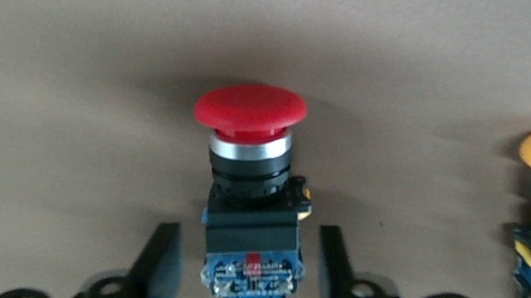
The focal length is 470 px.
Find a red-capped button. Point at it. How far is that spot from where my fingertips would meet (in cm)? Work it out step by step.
Where the fingertips would meet: pixel (251, 251), depth: about 16.4 cm
Red-capped button: pixel (248, 114), depth: about 15.4 cm
Ahead = object depth - fingertip depth = 15.4 - 16.4 = -1.0 cm
Right of the fingertips: about 0.0 cm
Down from the fingertips: about -4.9 cm
Straight-line distance = sqrt(ahead^2 + right^2 + down^2) = sqrt((-1.0)^2 + 0.0^2 + (-4.9)^2) = 5.0 cm
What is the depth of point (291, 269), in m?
0.166
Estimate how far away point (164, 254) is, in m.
0.142
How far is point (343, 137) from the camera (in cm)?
18.5
